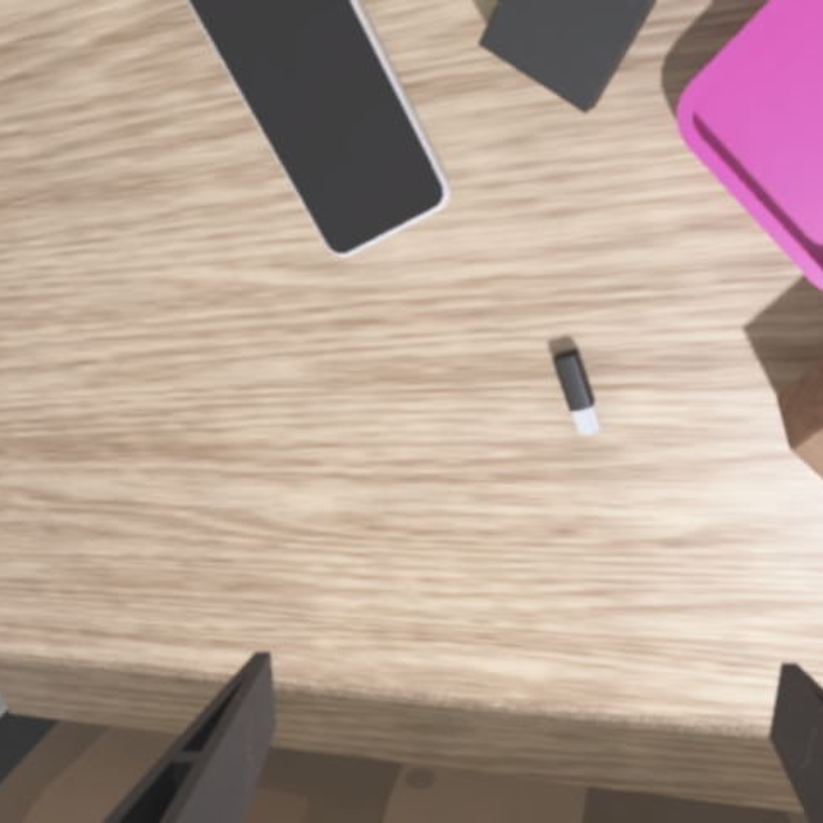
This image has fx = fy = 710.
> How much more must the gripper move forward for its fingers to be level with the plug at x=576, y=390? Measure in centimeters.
25.1cm
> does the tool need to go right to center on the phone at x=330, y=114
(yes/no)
no
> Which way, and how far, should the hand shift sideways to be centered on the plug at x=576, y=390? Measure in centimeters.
4.1cm to the right
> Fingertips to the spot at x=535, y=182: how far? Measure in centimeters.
26.9cm
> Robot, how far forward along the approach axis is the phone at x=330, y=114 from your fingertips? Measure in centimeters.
26.1cm
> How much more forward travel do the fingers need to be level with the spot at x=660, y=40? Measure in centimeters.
22.5cm
